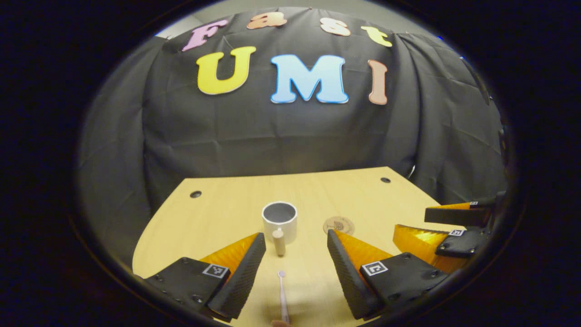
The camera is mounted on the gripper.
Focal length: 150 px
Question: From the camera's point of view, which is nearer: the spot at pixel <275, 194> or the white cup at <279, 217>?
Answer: The white cup at <279, 217>.

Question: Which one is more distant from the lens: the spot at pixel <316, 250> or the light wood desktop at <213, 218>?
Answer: The light wood desktop at <213, 218>.

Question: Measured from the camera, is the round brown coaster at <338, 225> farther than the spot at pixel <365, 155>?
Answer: No.

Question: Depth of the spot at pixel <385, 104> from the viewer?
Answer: 52.8 centimeters.

